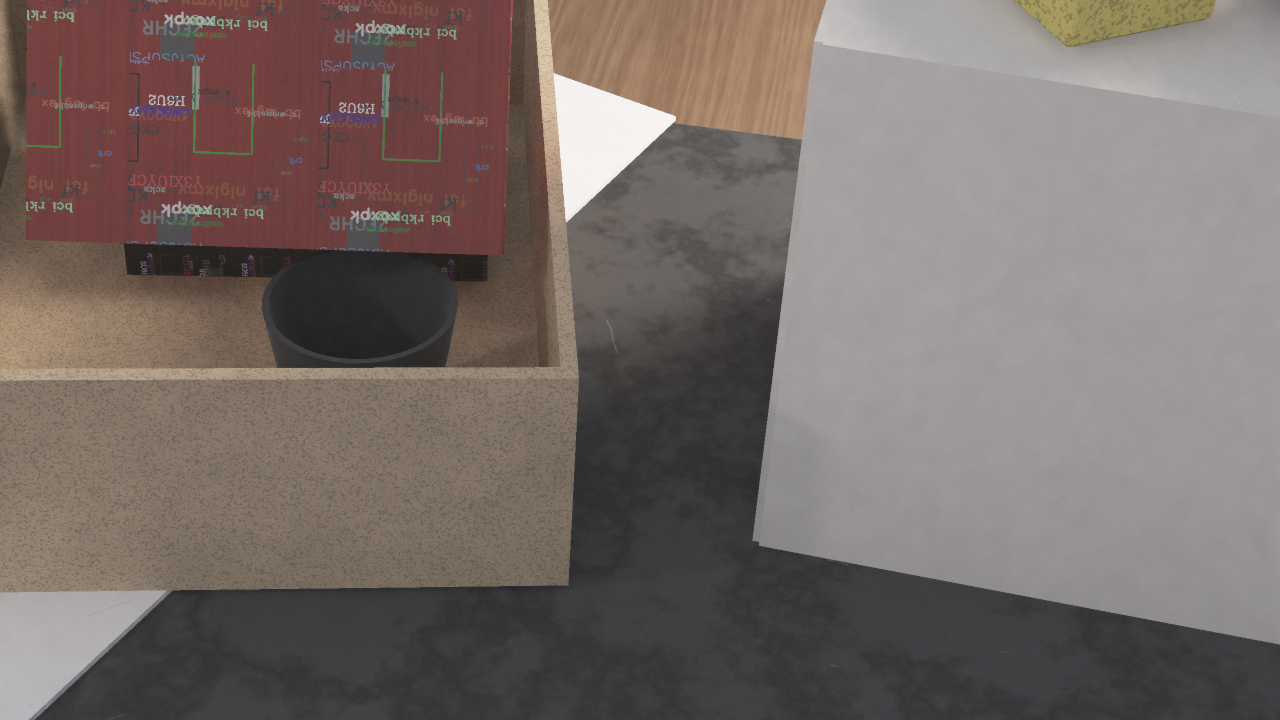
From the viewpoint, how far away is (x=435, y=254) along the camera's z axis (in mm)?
1125

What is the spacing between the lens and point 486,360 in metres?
1.088

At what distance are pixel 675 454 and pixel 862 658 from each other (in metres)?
0.152

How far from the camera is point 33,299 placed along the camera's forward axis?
3.627 ft

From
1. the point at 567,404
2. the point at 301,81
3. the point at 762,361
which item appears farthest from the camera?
the point at 762,361

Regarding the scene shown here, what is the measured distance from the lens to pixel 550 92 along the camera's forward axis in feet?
3.501

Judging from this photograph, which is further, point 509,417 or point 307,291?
point 307,291

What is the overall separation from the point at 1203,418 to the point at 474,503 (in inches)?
12.19

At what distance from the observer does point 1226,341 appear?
0.881 m

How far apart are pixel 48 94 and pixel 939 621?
457mm

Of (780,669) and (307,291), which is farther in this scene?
(307,291)

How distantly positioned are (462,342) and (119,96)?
22.5 centimetres

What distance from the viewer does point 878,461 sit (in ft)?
3.143

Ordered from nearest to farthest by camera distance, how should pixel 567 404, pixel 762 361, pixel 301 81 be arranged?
pixel 567 404 < pixel 301 81 < pixel 762 361

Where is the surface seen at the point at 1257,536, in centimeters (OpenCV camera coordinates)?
(26.6, 7.6, 93.9)

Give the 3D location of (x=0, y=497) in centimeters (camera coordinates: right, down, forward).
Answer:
(-26.9, 5.8, 91.5)

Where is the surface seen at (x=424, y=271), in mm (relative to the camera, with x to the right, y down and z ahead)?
(-100, -41, 1006)

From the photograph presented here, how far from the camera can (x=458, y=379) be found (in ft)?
2.931

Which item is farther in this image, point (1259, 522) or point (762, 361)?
point (762, 361)

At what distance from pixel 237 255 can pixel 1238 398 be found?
510mm

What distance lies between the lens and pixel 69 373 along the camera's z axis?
882 mm

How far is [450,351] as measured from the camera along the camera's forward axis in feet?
3.583

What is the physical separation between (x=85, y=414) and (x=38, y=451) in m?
0.029
